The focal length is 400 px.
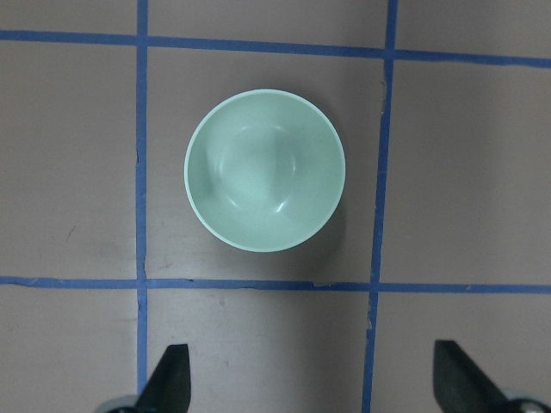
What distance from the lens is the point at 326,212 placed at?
357mm

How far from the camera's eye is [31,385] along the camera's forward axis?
0.42 metres

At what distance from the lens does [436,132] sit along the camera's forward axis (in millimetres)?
409

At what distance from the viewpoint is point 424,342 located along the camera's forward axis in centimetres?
43.4

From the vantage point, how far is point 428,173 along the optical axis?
414 millimetres

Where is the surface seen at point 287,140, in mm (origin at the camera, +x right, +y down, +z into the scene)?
(9, -66, 387)

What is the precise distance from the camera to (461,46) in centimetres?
40.0

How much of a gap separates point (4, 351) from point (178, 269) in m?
0.20

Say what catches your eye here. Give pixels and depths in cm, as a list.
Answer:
- green bowl (264,169): 39.4 cm

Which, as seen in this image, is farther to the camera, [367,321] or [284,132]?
[367,321]

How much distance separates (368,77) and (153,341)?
1.146 feet

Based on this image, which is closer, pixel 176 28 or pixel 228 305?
pixel 176 28

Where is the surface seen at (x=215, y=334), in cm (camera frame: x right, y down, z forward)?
(-6.5, 13.3, 42.0)

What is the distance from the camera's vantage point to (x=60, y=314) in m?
0.41

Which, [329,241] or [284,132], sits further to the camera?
[329,241]

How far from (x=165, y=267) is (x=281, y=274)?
12.0cm

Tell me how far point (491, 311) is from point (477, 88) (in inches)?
9.37

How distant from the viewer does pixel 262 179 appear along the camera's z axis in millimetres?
396
